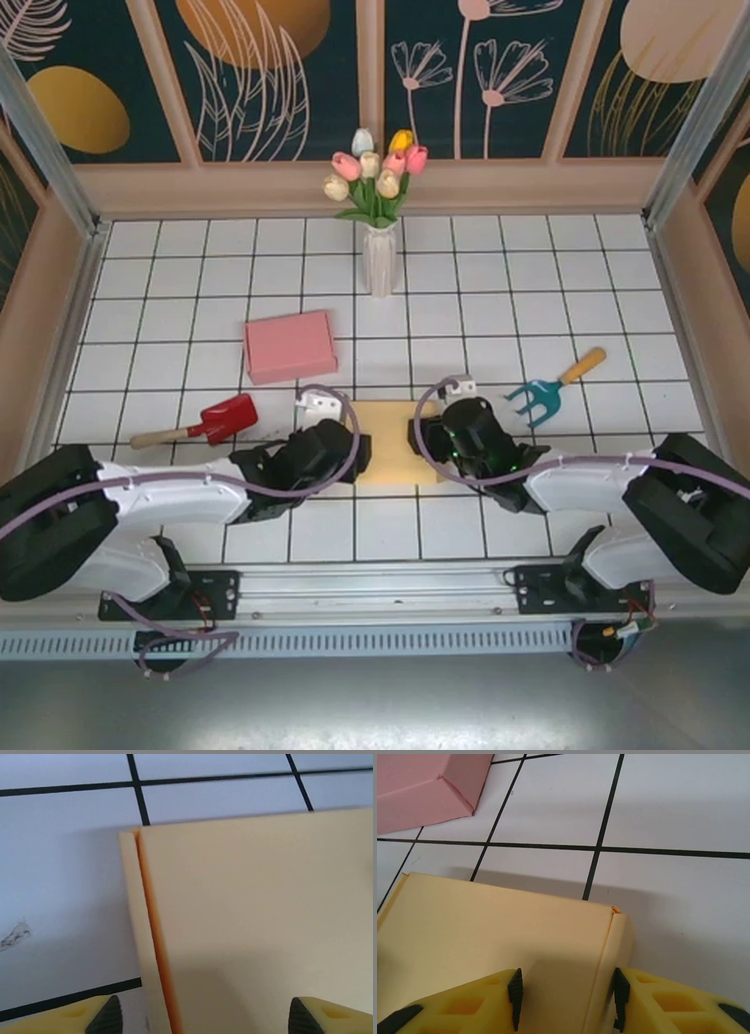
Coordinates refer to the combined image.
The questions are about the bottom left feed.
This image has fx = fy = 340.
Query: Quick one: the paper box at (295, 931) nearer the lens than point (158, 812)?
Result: Yes.
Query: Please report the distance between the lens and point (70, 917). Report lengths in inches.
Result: 5.8 inches.
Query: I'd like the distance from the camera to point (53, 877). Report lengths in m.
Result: 0.152 metres.
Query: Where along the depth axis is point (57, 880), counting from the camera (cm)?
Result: 15.2 centimetres.
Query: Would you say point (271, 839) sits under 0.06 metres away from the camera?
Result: No.
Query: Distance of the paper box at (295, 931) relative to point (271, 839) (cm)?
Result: 3.2 centimetres.
